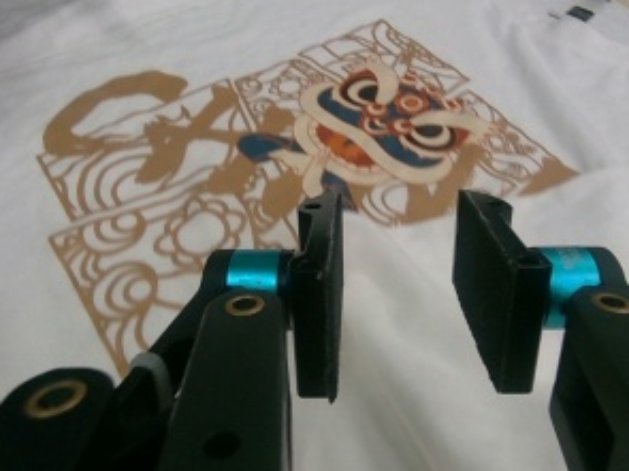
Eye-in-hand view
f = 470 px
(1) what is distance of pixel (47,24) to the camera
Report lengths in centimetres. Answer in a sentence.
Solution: From where the picture was taken, pixel (47,24) is about 31.6 centimetres away.
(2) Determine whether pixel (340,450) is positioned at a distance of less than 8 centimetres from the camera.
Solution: No.
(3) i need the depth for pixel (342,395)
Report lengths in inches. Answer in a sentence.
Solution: Pixel (342,395) lies at roughly 6.3 inches from the camera.
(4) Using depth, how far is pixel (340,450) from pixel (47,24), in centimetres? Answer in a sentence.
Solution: The 3D distance between pixel (340,450) and pixel (47,24) comes to 32.2 centimetres.
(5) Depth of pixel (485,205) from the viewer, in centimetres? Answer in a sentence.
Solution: The estimated depth of pixel (485,205) from the camera is 9.8 centimetres.
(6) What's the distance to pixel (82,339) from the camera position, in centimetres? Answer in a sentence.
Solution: The range from the camera to pixel (82,339) is 17.9 centimetres.
